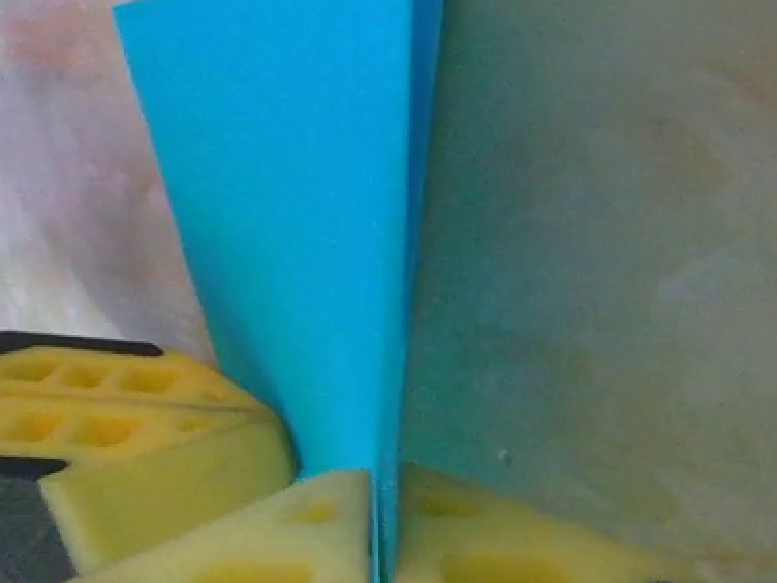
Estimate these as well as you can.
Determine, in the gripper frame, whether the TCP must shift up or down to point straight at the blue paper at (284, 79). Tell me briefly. The gripper should go up.
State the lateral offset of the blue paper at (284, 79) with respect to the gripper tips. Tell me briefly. Looks like 11 millimeters left.
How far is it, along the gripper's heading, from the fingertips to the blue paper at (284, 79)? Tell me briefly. 28 millimeters ahead.
